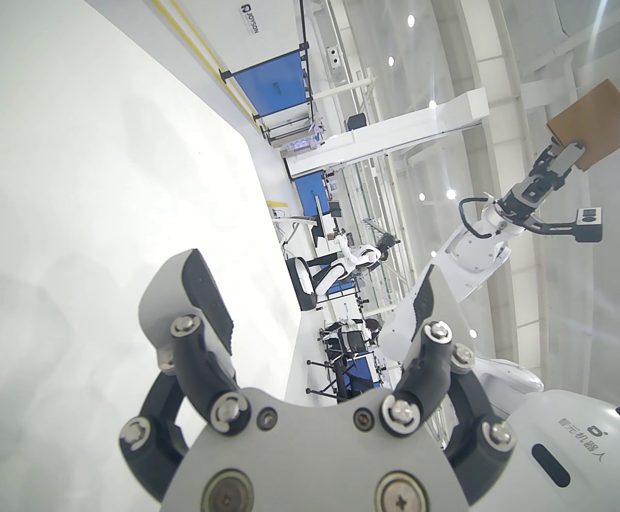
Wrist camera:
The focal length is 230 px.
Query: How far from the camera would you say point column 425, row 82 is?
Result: The distance between the camera and point column 425, row 82 comes out to 4.46 metres.
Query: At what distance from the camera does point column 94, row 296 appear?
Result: The distance between the lens and point column 94, row 296 is 0.15 metres.
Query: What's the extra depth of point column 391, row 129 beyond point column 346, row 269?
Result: Relative to the camera, point column 391, row 129 is deeper than point column 346, row 269 by 1.57 metres.
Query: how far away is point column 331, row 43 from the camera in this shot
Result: From where the picture was taken, point column 331, row 43 is about 4.91 metres away.
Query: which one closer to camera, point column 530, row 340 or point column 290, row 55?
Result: Of point column 530, row 340 and point column 290, row 55, the one in front from the camera's view is point column 290, row 55.
